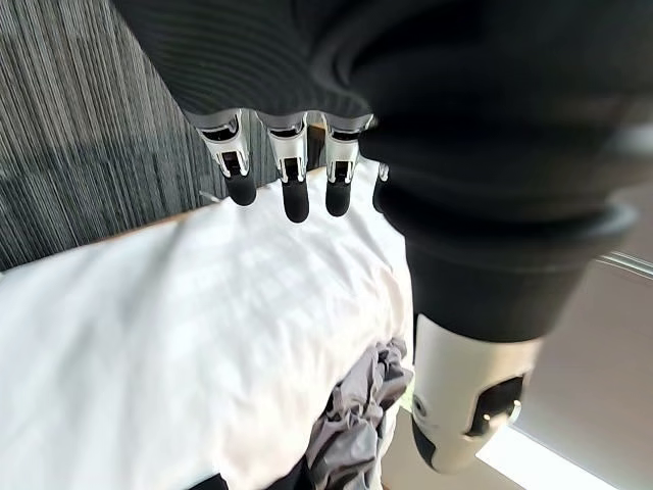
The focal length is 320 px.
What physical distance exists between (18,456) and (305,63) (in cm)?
26.4

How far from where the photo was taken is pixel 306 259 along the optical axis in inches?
14.73

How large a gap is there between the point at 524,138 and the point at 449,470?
0.085 m

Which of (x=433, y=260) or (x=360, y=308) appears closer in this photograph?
(x=433, y=260)

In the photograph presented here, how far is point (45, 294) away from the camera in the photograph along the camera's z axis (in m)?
0.258

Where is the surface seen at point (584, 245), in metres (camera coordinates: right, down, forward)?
(0.040, -0.003, 0.051)

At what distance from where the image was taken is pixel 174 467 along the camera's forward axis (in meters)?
0.211

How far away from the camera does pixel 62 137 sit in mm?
541

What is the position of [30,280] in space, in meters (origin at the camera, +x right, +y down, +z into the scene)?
(-0.251, 0.014, 0.264)

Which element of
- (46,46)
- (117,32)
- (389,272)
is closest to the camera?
(389,272)

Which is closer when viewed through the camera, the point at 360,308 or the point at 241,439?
the point at 241,439

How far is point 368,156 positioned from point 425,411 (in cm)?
6.4

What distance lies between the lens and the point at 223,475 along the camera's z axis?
232 mm

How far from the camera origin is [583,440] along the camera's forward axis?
1057 mm

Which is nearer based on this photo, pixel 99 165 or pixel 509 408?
pixel 509 408

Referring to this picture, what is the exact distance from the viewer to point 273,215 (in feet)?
1.361

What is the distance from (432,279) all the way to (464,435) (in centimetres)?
4.2

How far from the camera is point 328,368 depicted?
308mm

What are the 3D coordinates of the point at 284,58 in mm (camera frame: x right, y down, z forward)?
(-10, -41, 64)

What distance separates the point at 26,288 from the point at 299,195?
0.249m

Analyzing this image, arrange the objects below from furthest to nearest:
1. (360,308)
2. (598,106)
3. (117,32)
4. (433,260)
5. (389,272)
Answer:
(117,32) → (389,272) → (360,308) → (433,260) → (598,106)

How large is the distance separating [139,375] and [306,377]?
131mm

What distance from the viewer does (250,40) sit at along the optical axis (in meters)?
0.062
